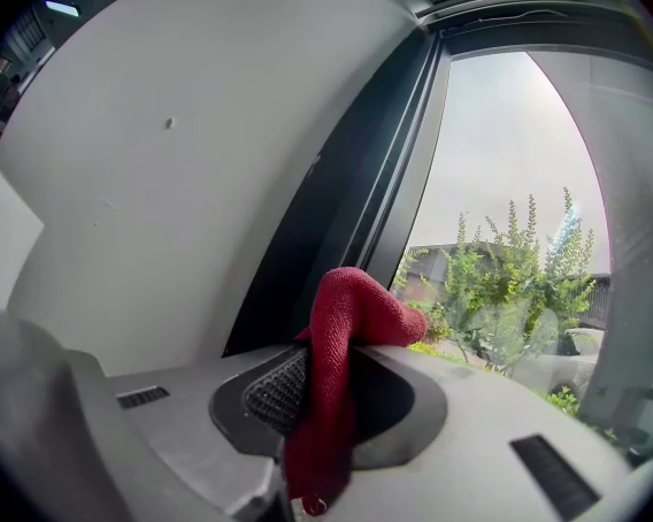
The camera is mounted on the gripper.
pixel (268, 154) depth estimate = 116 mm.
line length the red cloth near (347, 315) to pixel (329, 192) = 104 mm.
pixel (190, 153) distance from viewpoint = 84 mm.
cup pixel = Not in view.
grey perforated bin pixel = No grey perforated bin in this image.
